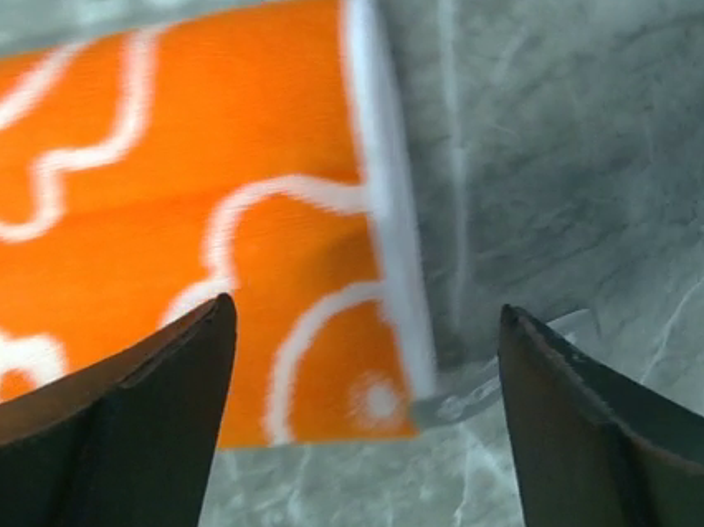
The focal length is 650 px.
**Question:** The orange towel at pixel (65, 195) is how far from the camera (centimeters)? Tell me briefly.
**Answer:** 18 centimeters.

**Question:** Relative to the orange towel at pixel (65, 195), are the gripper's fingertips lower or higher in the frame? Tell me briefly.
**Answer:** In the frame, the gripper's fingertips appear lower than the orange towel at pixel (65, 195).

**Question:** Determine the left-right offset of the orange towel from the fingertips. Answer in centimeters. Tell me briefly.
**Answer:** For the orange towel: 9 centimeters left.

